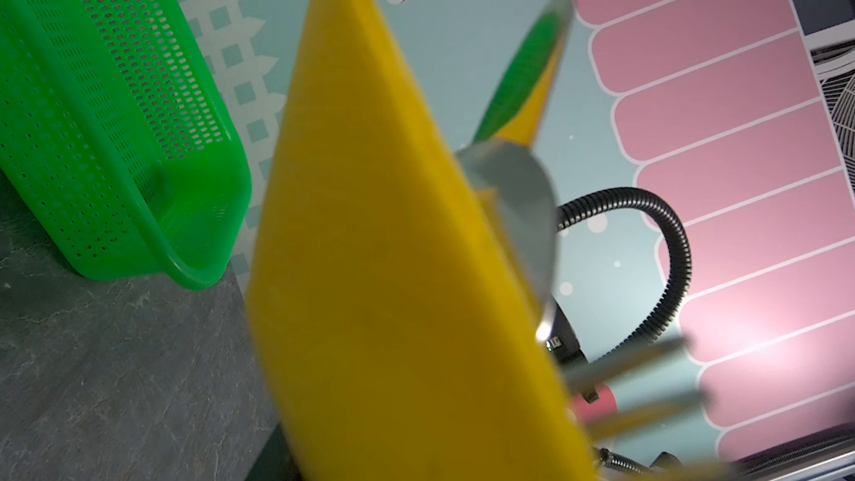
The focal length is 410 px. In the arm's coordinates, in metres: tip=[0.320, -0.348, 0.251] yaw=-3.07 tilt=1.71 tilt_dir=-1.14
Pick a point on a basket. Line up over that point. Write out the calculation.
Basket: pixel (31, 53)
Going straight down, the gripper lands: below the image
Error right in the image ~ -0.174 m
Error up in the image ~ 0.156 m
Image right, in the arm's axes = (cos(yaw), sin(yaw)) = (cos(-3.07), sin(-3.07)) = (-0.997, -0.072)
Image up, in the arm's axes = (-sin(yaw), cos(yaw)) = (0.072, -0.997)
Move = error right * image right + error up * image up = -0.174 * (-0.997, -0.072) + 0.156 * (0.072, -0.997) = (0.185, -0.143) m
New position = tip + move = (0.320, -0.348) + (0.185, -0.143) = (0.505, -0.491) m
Distance to move = sqrt(0.185**2 + (-0.143)**2) = 0.234 m
Lined up already (within 0.02 m)? 0.234 >= 0.02, so no
